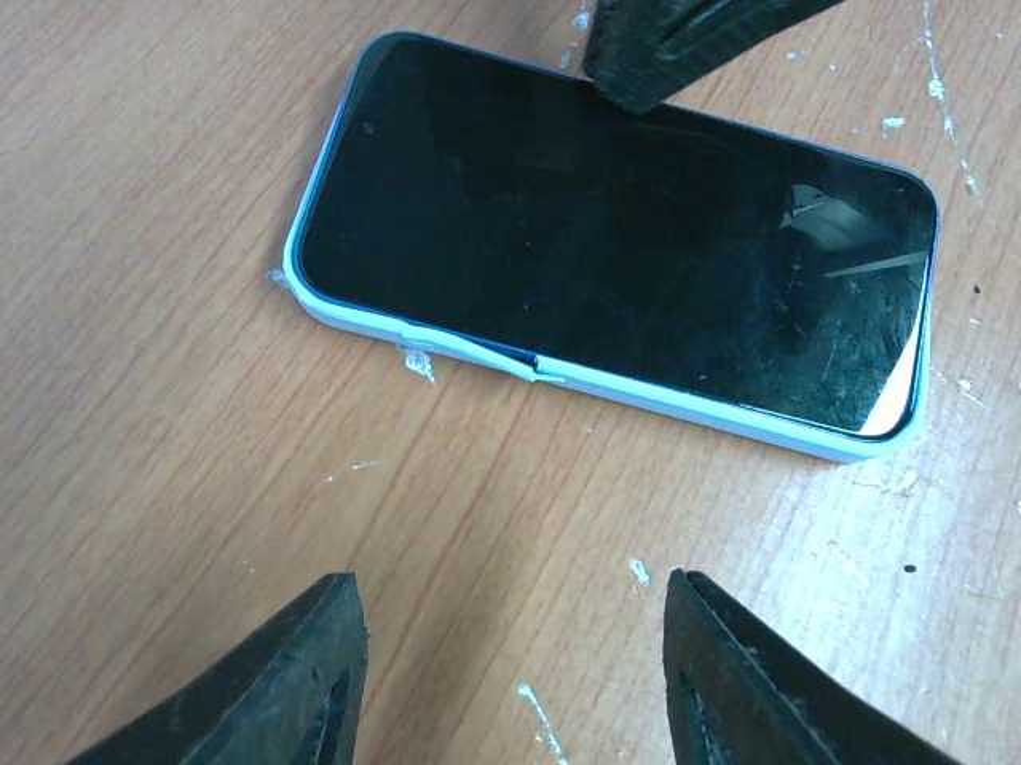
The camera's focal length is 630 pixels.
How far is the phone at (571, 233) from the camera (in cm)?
15.0
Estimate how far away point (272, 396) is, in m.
0.14
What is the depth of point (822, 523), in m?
0.15
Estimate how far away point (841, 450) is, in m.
0.14
